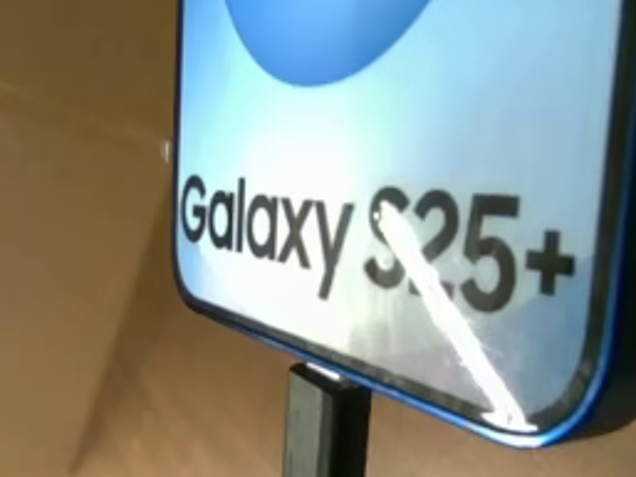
Let me know the depth of point [468, 386]. Use a full sentence.
From the viewpoint of this photo, point [468, 386] is 0.07 m away.

Relative to the camera, is point [241, 381] farther off than point [303, 302]? Yes or no?
Yes.

Which object lies further away from the lens, point [627, 139] or point [288, 77]? Use a full sentence.
When point [627, 139] and point [288, 77] are compared by camera distance, the farther is point [288, 77].

